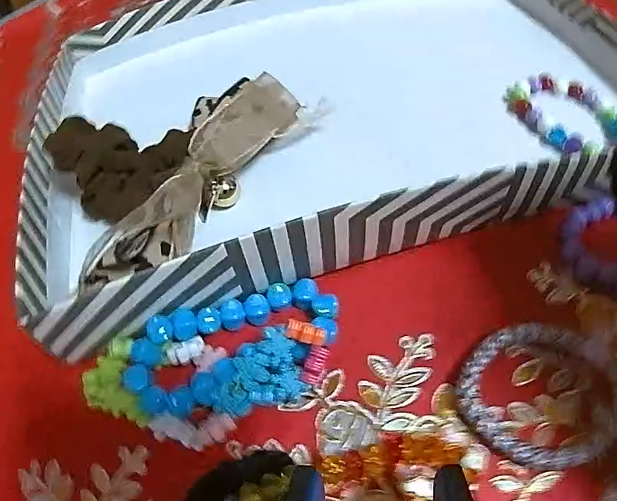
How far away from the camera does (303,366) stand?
5.84 inches

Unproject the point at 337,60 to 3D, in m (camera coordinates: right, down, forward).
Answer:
(0.013, -0.113, 0.268)

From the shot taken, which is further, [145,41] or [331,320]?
[145,41]

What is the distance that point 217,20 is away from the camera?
0.301 metres

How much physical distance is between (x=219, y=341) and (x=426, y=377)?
0.074 meters

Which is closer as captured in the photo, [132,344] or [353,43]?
[132,344]

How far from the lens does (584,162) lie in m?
0.163

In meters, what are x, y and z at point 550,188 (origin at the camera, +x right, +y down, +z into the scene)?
(0.093, -0.028, 0.173)

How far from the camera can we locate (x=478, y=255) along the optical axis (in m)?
0.181

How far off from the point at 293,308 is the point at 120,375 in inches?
2.65

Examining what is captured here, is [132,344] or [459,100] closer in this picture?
[132,344]

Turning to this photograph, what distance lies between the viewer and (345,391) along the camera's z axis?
0.506 ft

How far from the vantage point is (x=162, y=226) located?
0.562 feet

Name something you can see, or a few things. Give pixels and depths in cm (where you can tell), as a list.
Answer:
- striped tray (380,222): 16.1 cm
- orange bead bracelet (396,456)

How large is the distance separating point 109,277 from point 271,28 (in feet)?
0.696

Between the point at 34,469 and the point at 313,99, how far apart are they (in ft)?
0.699

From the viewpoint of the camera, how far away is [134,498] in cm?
14.0

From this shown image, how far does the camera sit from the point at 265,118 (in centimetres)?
20.9
